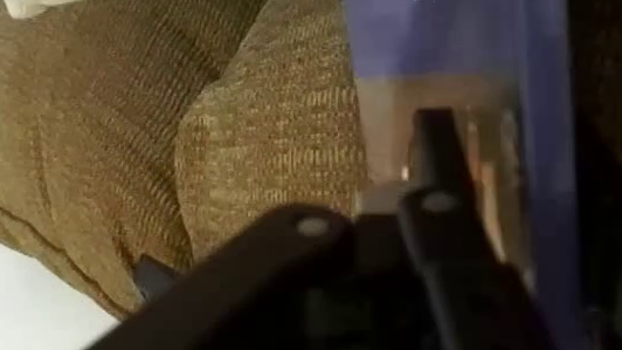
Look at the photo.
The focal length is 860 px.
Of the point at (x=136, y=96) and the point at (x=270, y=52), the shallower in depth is the point at (x=270, y=52).
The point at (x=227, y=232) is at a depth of 0.383 meters.
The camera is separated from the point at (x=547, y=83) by 0.134 meters.
